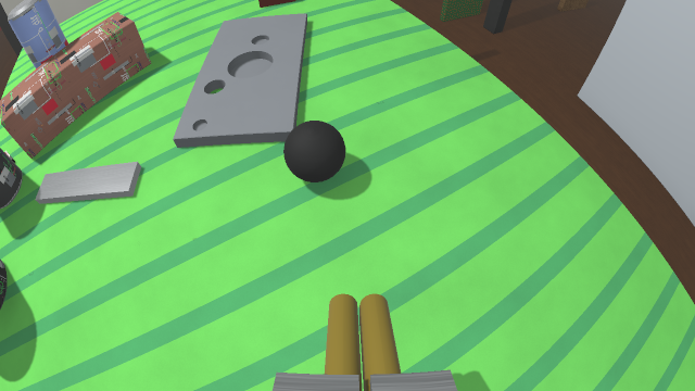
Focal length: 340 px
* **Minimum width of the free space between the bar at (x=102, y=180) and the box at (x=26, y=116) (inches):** 2.3
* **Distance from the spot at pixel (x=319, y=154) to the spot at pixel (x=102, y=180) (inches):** 7.5
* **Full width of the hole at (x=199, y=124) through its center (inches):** 0.5
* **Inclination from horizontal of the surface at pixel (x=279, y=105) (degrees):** 0
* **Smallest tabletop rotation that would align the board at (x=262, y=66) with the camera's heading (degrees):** 2
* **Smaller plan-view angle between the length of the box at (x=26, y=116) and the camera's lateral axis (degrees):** 49
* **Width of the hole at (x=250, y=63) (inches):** 1.8
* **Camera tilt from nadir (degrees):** 32
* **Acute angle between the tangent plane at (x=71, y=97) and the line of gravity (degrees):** 0
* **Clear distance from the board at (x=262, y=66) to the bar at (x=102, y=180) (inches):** 1.4
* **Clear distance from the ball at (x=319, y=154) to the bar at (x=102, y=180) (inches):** 5.1
